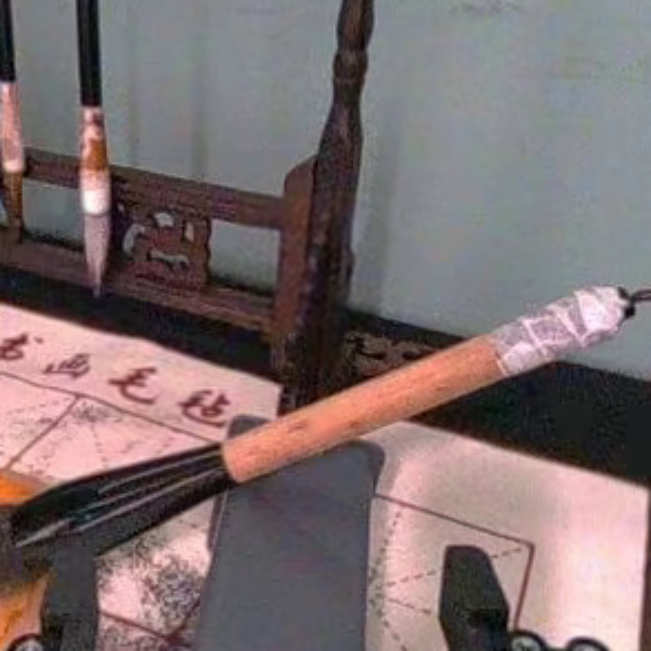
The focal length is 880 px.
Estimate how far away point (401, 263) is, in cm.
47.5
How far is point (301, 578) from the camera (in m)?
0.23
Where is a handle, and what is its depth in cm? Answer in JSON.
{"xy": [578, 321], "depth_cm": 22.1}
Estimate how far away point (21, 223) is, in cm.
39.9
